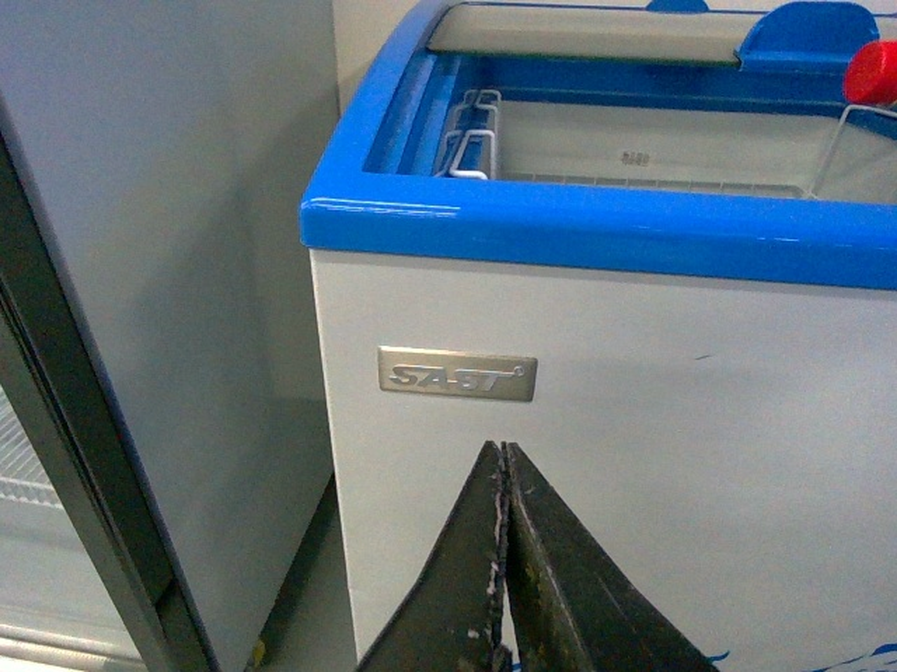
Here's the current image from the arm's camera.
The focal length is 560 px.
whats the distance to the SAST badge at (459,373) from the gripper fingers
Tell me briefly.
About 161 millimeters straight-line.
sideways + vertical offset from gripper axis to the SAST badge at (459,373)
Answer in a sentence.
You'd move 3 millimeters to the left and 74 millimeters down.
